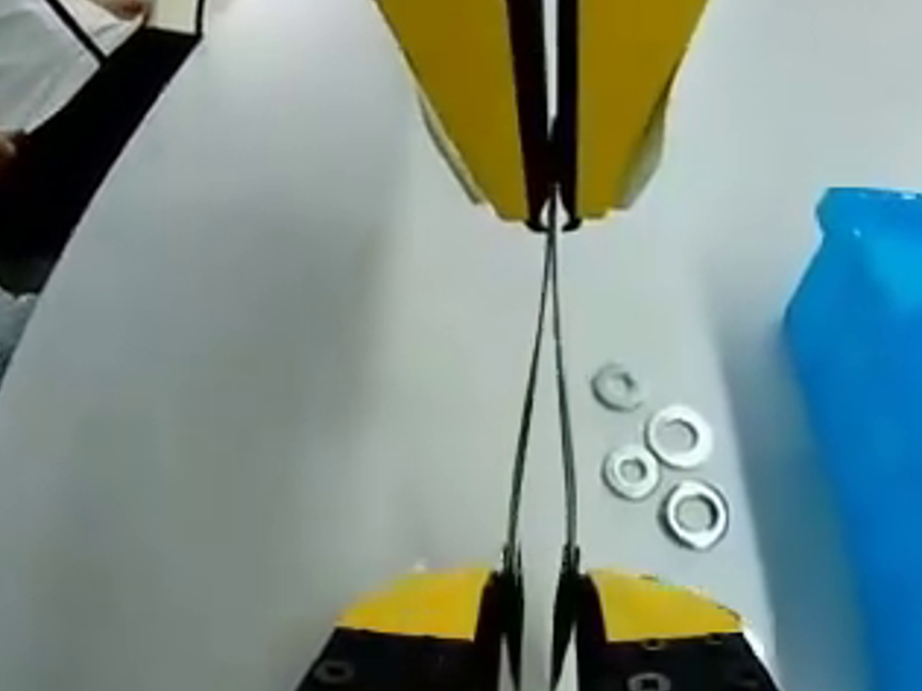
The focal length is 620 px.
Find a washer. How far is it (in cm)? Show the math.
Position in the image: (680, 455)
Edge pixels: (655, 412), (705, 462)
Span in pixels = √((705 - 655)² + (462 - 412)²) = 71 px
Physical span ≈ 2.0 cm
Depth = focal length · physical span / span in pixels = 620 · 2.0 / 71 = 17.5 cm
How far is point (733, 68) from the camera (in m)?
0.32
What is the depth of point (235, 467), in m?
0.15
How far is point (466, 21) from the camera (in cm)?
6.7
